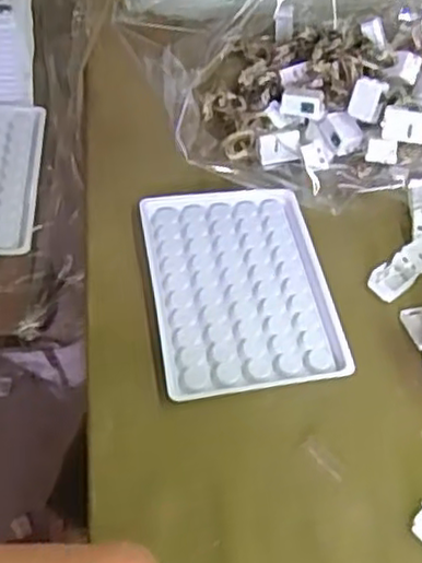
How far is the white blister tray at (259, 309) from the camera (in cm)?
40.6
